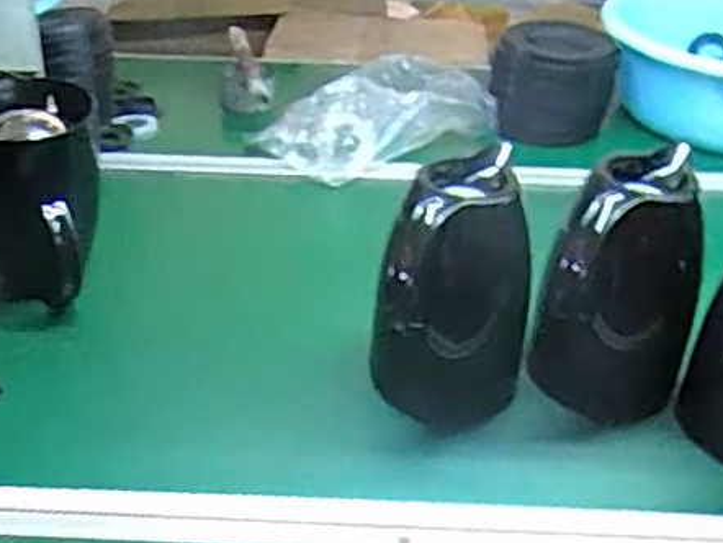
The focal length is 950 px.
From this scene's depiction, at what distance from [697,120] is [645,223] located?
1.924 feet

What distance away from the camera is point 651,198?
73.6 centimetres

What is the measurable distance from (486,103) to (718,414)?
549 mm

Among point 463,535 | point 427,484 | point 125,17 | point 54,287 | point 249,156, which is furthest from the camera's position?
point 125,17

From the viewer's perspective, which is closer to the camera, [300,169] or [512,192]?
[512,192]

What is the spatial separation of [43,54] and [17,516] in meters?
0.598

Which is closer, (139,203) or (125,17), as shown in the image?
(139,203)

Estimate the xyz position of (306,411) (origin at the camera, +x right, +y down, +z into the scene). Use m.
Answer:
(-0.049, 0.123, 0.844)

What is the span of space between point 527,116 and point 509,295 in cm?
51.1

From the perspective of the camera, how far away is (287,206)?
108.2 centimetres

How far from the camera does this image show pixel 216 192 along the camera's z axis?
1.114m

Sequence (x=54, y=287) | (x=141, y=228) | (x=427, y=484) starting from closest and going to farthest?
(x=427, y=484), (x=54, y=287), (x=141, y=228)

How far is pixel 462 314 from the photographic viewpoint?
2.628 feet

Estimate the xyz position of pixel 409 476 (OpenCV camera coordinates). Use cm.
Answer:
(3.8, 16.6, 78.3)

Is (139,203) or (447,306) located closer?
(447,306)

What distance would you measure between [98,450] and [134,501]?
139 mm

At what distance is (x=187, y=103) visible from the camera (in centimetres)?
123.8

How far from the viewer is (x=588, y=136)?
1.293 m

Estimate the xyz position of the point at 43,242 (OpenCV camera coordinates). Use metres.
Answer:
(-0.297, -0.027, 0.864)

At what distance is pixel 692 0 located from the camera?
144.3 centimetres

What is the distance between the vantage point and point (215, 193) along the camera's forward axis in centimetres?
111.2

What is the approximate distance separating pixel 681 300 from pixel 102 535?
0.507 metres

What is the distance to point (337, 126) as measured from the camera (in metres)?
1.095
